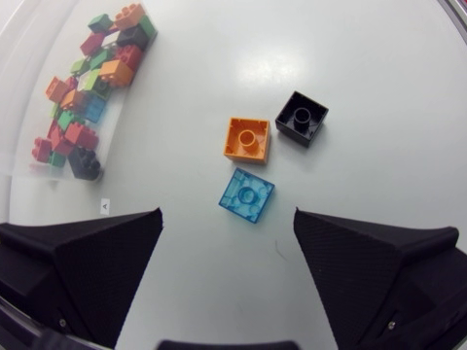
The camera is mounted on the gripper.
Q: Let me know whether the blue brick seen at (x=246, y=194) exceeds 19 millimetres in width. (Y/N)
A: Y
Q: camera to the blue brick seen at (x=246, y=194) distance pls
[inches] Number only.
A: 6.3
